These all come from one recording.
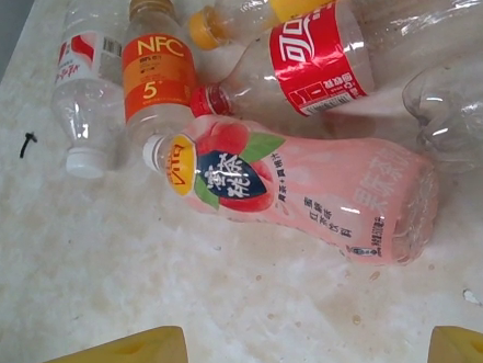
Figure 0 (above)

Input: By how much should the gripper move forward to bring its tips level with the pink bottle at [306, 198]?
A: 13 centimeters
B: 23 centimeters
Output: A: 13 centimeters
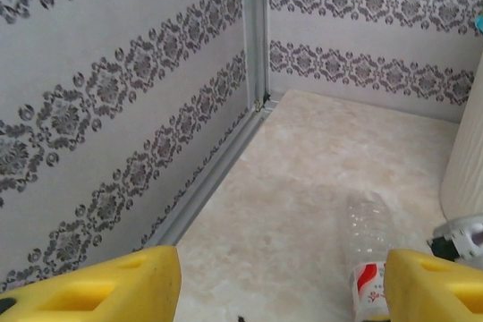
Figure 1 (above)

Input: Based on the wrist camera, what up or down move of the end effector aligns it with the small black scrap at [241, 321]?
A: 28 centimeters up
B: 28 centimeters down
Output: B: 28 centimeters down
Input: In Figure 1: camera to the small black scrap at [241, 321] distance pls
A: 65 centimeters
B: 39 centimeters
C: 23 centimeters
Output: B: 39 centimeters
